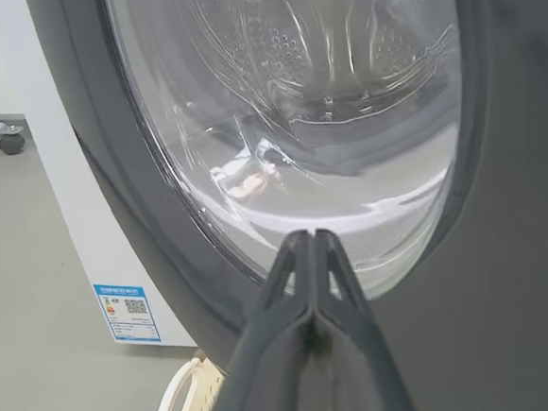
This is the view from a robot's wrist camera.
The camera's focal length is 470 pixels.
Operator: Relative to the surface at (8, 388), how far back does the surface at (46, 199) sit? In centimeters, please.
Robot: 35.8 centimetres
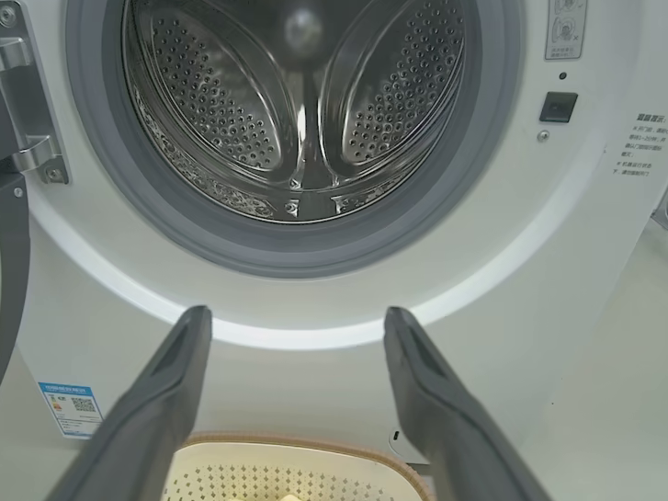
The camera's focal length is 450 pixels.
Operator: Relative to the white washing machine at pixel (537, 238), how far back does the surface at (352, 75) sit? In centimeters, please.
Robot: 24.6 centimetres
